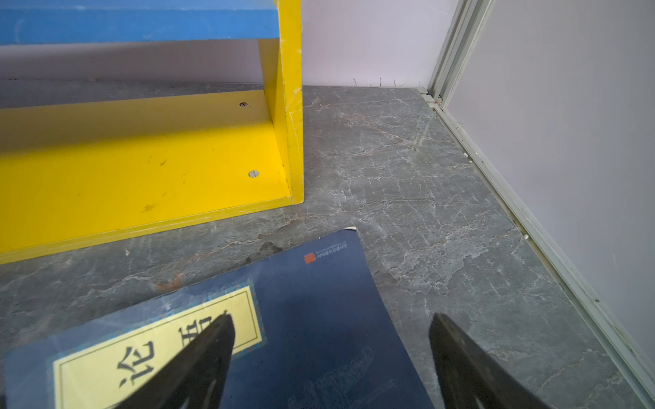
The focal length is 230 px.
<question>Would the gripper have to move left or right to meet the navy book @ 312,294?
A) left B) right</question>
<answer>A</answer>
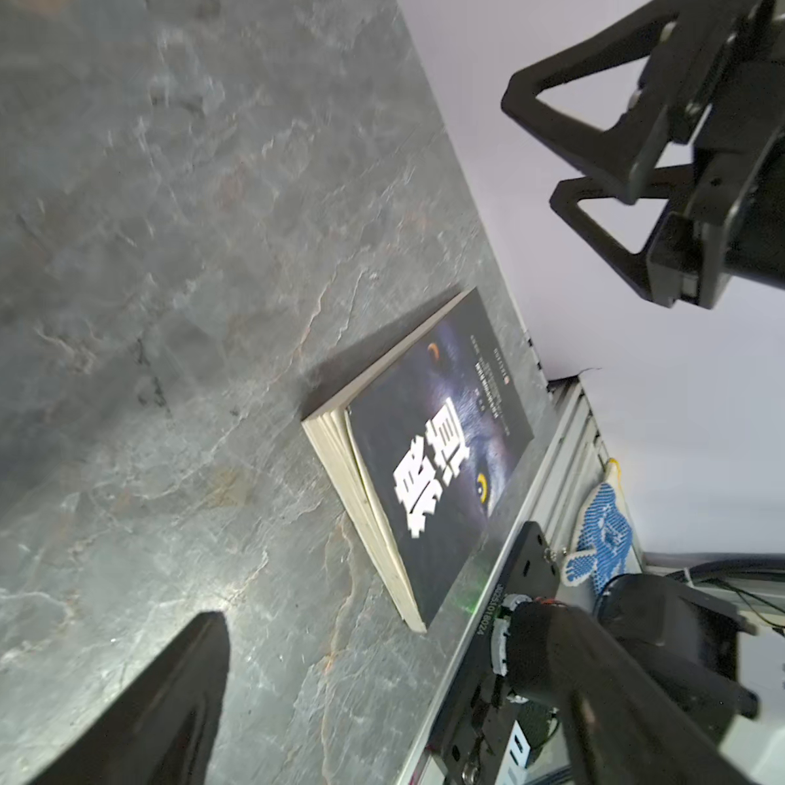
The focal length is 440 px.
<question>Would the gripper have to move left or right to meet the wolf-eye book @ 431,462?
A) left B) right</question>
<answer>B</answer>
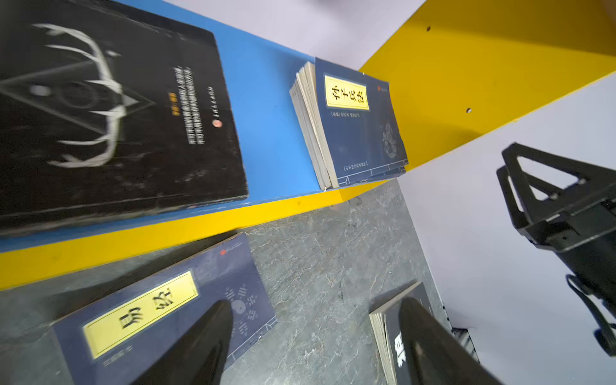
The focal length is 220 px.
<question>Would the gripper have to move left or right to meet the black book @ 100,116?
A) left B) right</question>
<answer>A</answer>
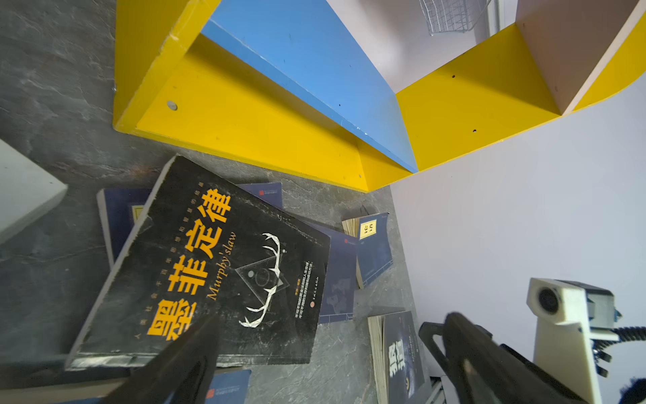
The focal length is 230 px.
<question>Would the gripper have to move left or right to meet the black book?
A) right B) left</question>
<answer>B</answer>
